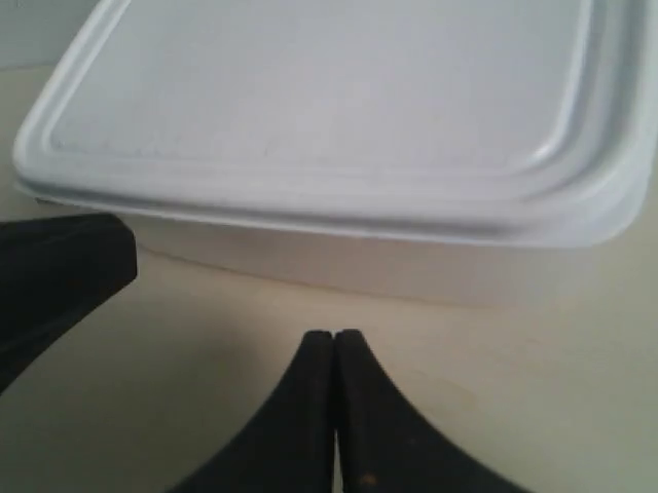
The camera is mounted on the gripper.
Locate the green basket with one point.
I'd need a view that shows the green basket, and this one doesn't.
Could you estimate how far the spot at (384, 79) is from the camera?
Somewhere near 0.139 metres.
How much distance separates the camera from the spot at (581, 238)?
Approximately 0.106 metres.
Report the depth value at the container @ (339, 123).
0.136 metres.
